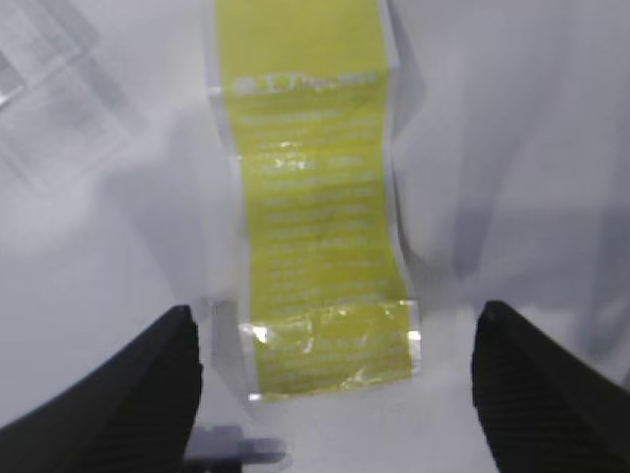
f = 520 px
- gripper-frame in-plane end effector move to the zigzag-folded yellow paper strip: 0.2 inches to the left and 0.8 inches up
- the zigzag-folded yellow paper strip forward separation from the fingertips along the gripper's pointing direction: 0.4 inches
